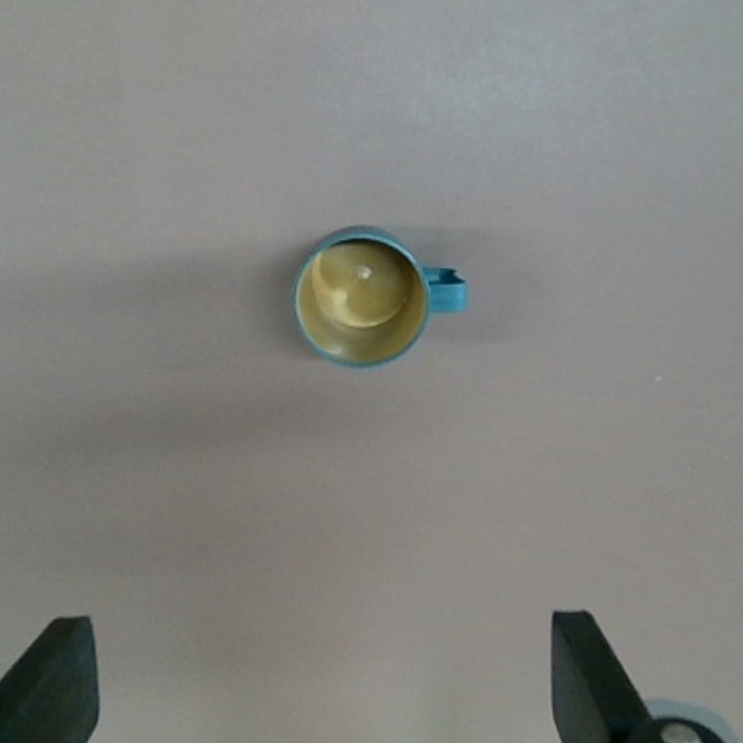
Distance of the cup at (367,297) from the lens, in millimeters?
545 mm.
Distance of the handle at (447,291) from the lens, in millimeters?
509 mm.
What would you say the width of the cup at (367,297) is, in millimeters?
96 mm.
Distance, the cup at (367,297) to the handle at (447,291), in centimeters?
6.4 cm.
